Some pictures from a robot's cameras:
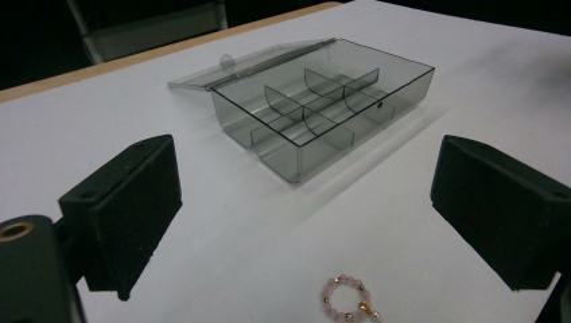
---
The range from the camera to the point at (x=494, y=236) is 74 mm.
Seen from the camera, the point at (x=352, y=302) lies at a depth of 166 mm.
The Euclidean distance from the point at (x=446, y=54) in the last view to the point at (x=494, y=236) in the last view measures 428 mm.
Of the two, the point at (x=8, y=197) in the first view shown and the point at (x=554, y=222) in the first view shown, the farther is the point at (x=8, y=197) in the first view shown.
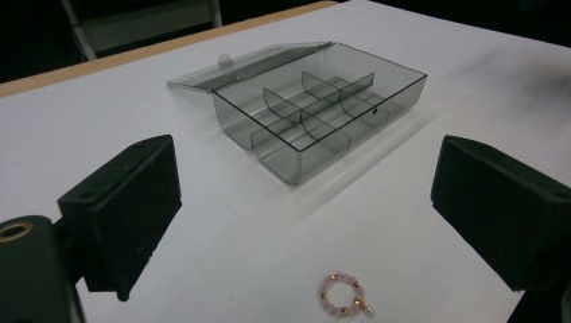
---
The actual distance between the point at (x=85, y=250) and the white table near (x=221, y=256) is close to 148 mm.
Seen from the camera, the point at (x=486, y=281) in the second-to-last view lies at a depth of 171 mm.
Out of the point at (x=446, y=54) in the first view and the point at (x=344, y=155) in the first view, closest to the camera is the point at (x=344, y=155) in the first view.
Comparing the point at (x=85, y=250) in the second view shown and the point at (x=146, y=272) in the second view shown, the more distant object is the point at (x=146, y=272) in the second view shown.
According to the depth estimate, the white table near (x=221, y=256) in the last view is 202 mm from the camera.
